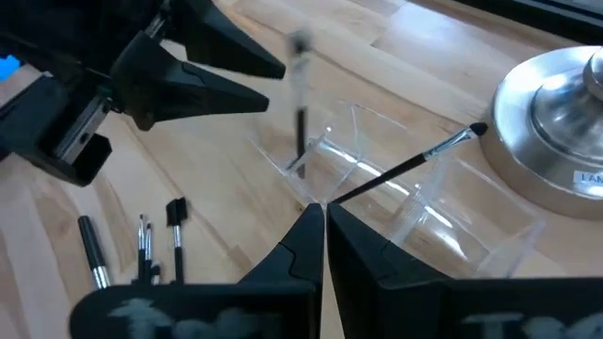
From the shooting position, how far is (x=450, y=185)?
247mm

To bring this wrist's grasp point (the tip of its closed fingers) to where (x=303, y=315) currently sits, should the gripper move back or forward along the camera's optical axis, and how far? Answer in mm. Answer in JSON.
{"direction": "back", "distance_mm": 74}

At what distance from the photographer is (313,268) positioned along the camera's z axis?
62 mm

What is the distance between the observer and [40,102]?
0.137m

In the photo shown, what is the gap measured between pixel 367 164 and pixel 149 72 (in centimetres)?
18.7

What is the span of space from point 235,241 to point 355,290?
0.217 metres

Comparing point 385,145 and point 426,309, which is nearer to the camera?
point 426,309

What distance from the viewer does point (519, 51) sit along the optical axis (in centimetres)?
28.4

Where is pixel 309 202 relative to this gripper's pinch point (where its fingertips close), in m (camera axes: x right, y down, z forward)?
(-0.002, 0.011, 0.163)

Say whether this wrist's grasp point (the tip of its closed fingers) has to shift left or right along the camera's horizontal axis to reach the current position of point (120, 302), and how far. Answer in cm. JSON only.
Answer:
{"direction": "left", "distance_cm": 3.1}

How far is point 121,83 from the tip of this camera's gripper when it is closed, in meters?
0.123

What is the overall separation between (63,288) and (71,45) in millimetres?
255

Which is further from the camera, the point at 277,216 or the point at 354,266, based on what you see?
the point at 277,216

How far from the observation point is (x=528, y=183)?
214 millimetres

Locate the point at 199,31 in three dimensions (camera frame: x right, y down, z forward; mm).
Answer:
(-63, -86, 191)

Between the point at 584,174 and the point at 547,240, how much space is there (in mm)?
51

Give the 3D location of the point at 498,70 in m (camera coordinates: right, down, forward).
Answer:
(0.184, -0.091, 0.281)

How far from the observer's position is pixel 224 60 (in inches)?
7.99

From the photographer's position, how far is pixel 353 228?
8.3 cm

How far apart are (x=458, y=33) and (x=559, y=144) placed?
0.163 meters

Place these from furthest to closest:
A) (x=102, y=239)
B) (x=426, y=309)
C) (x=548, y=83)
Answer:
(x=102, y=239)
(x=548, y=83)
(x=426, y=309)

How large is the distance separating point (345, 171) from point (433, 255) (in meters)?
0.099

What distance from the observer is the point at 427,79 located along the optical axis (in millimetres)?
297

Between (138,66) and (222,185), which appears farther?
(222,185)

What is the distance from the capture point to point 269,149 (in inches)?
12.16

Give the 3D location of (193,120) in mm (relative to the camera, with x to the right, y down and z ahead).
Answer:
(-123, -57, 354)

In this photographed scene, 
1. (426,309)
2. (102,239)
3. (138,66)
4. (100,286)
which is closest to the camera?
(426,309)
